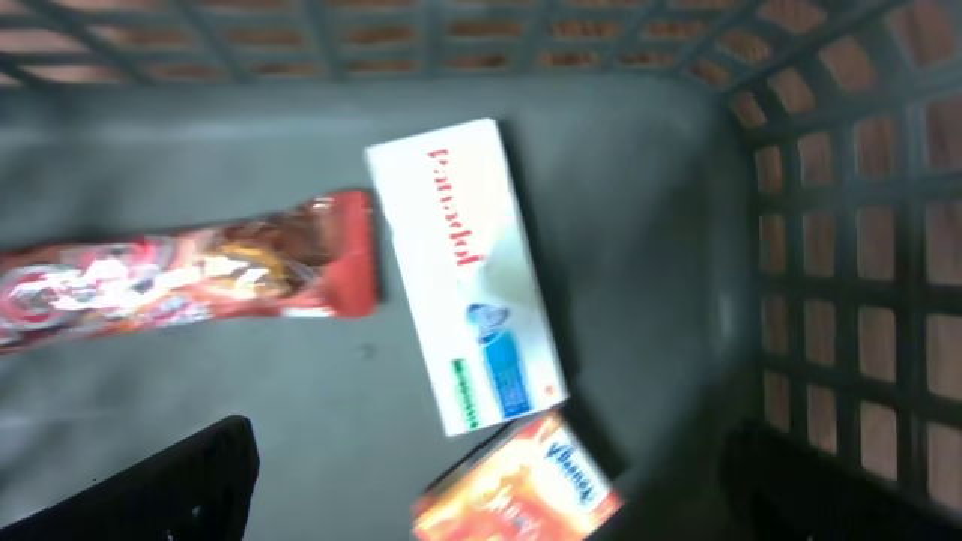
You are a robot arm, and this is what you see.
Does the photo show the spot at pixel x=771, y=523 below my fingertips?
yes
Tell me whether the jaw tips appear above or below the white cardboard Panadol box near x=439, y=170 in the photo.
below
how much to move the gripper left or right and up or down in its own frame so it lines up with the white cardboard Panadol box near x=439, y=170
1.7 centimetres to the left and 2.3 centimetres up
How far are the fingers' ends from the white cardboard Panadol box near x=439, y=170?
roughly 12.3 centimetres
